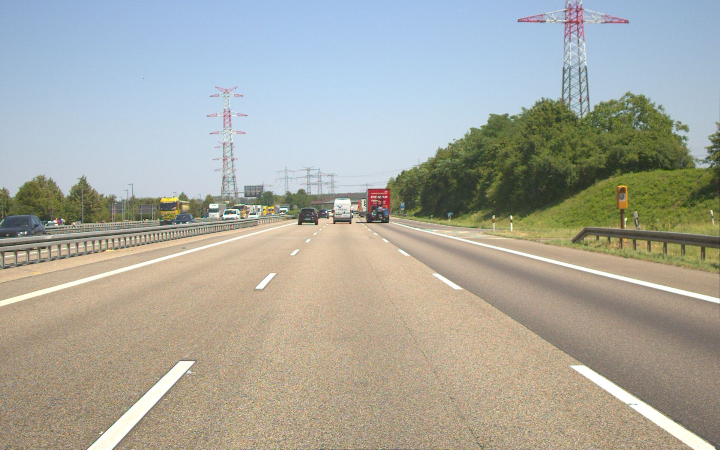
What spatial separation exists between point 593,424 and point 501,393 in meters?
1.48

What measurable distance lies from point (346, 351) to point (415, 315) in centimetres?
447

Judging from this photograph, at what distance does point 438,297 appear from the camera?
2177 cm

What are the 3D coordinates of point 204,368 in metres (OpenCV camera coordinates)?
(-1.45, 1.39, 12.20)

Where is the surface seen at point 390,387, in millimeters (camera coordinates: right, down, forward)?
(278, 1410, 10884)

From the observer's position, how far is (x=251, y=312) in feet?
60.8

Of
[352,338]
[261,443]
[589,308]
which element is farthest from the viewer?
[589,308]

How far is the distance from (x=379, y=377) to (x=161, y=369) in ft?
6.74

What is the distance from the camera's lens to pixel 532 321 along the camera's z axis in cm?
1770

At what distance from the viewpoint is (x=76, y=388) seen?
35.2 ft

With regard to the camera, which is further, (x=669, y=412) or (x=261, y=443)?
(x=669, y=412)

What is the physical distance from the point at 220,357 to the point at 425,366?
2.12 metres

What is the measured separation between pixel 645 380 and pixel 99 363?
202 inches

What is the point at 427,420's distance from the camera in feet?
30.4

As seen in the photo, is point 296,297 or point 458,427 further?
point 296,297

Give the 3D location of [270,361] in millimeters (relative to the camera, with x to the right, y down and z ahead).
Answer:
(-860, 1379, 12642)

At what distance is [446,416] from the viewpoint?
9.40 m

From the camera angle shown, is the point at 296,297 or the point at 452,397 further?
the point at 296,297

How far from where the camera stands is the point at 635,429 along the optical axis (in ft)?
29.1

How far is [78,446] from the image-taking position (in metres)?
8.01

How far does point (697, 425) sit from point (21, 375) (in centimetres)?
603

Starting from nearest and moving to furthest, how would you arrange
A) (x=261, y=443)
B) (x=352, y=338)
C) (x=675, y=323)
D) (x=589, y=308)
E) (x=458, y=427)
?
(x=261, y=443)
(x=458, y=427)
(x=352, y=338)
(x=675, y=323)
(x=589, y=308)

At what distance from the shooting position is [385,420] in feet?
30.0
